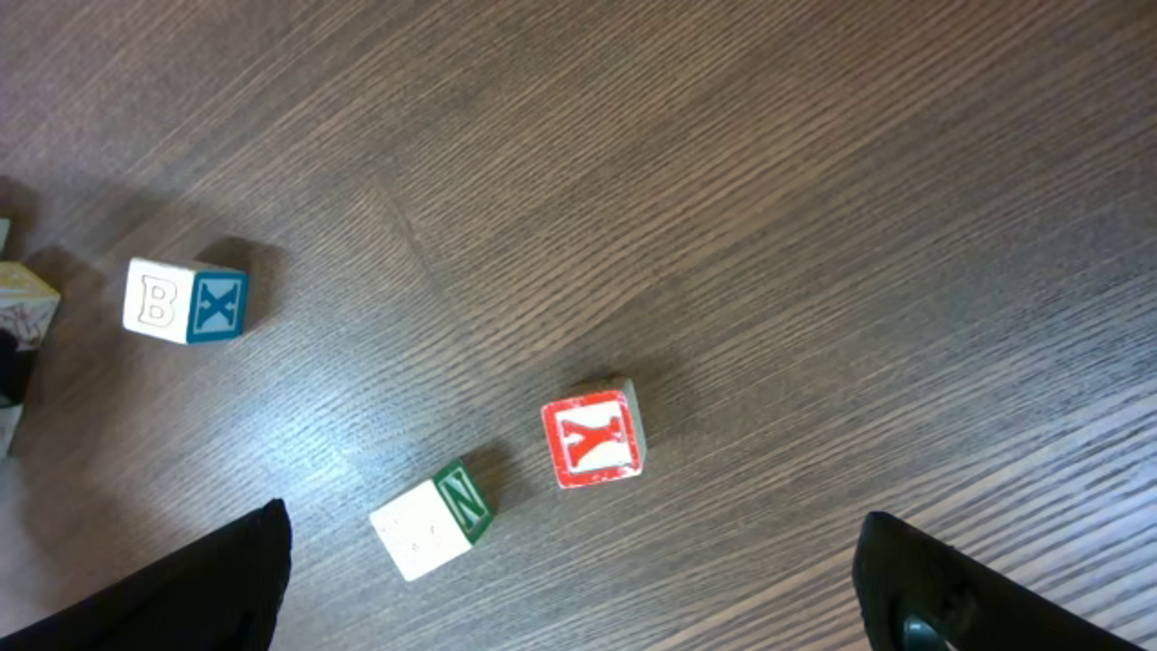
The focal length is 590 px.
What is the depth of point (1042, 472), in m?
0.20
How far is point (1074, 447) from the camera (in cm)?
20.0
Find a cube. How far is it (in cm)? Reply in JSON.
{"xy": [183, 297], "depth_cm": 22.6}
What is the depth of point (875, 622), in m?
0.09
